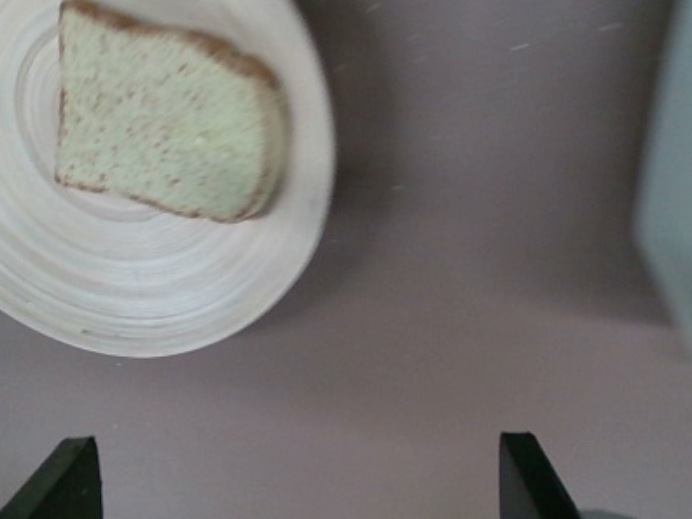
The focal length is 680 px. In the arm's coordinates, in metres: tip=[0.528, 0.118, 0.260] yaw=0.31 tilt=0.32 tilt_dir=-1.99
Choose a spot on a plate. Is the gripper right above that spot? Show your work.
Plate: pixel (109, 275)
Going straight down, the gripper lands at: (417, 147)
Error right in the image ≈ -0.202 m
Error up in the image ≈ -0.091 m
Image right, in the arm's axes = (cos(yaw), sin(yaw)) = (cos(0.31), sin(0.31)) = (0.952, 0.305)
Image up, in the arm's axes = (-sin(yaw), cos(yaw)) = (-0.305, 0.952)
Move = error right × image right + error up × image up = -0.202 × (0.952, 0.305) + (-0.091) × (-0.305, 0.952) = (-0.165, -0.148) m
New position = tip + move = (0.528, 0.118) + (-0.165, -0.148) = (0.363, -0.030) m
Distance to move = √((-0.165)² + (-0.148)²) = 0.222 m
Lined up (within 0.02 m)? 0.222 ≥ 0.02, so no
